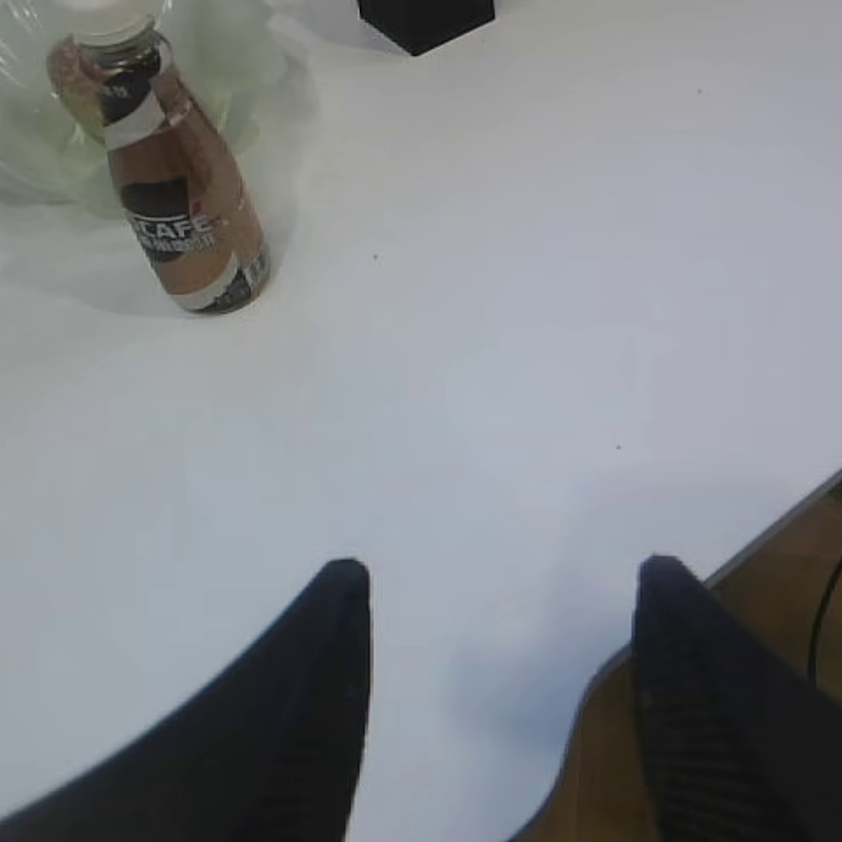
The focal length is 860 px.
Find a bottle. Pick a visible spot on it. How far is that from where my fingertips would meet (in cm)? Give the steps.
Where the fingertips would meet: pixel (502, 620), depth ~ 12.0 cm
Bottle: pixel (174, 171), depth ~ 38.9 cm
Forward = object depth - fingertip depth = 38.9 - 12.0 = 26.9 cm
Right of the fingertips ~ -14.2 cm
Down from the fingertips ~ -13.1 cm
Straight-line distance = sqrt(forward**2 + right**2 + down**2) = sqrt(26.9**2 + (-14.2)**2 + (-13.1)**2) = 33.1 cm
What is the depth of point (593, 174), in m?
0.508
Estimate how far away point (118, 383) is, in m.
0.432
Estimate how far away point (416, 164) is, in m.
0.525
